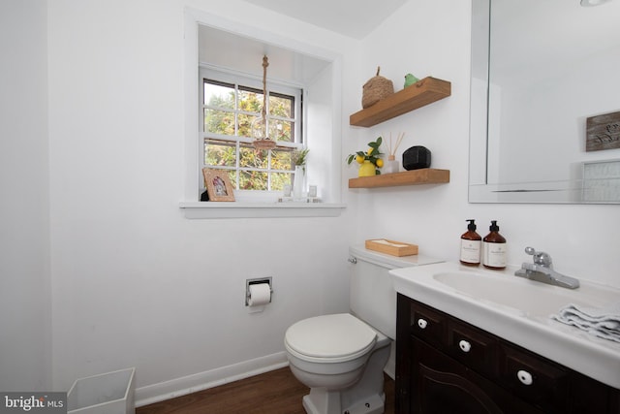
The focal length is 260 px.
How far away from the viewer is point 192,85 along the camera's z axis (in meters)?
1.46

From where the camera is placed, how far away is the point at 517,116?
110 centimetres

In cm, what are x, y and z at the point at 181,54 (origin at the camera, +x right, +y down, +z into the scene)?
(-71, -84, 145)

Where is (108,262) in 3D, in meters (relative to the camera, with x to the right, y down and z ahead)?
(-1.03, 0.28, 1.33)

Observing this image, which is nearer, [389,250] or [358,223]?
[389,250]

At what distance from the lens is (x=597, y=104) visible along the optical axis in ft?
2.90

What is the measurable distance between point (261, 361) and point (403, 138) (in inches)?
66.3

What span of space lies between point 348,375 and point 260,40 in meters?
1.91

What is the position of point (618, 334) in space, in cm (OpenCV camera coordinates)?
(65, 27, 55)

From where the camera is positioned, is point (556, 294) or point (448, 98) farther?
point (448, 98)

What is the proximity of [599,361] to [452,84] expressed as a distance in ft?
4.11

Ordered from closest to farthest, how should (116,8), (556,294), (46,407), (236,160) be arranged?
(556,294), (46,407), (116,8), (236,160)

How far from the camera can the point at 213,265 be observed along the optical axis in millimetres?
1554

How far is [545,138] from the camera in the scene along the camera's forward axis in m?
1.01

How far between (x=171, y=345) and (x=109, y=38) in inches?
64.9

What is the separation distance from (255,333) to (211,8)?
1967 mm

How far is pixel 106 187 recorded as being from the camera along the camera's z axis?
1315mm

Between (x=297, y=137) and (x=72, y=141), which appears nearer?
(x=72, y=141)

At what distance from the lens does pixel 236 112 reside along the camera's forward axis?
194 centimetres

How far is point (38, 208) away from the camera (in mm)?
1137

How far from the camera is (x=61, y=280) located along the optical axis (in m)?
1.25

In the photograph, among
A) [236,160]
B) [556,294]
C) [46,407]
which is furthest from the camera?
[236,160]

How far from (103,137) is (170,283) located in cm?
83
